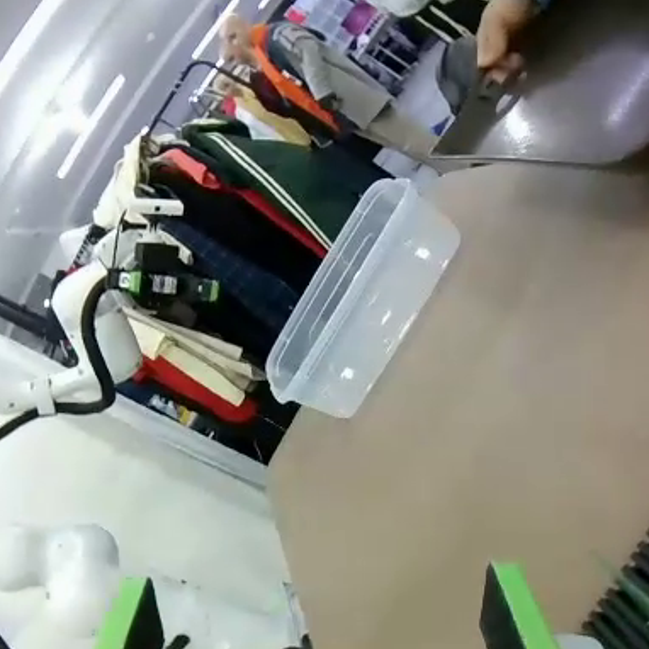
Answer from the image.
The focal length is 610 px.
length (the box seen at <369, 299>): 297 mm.
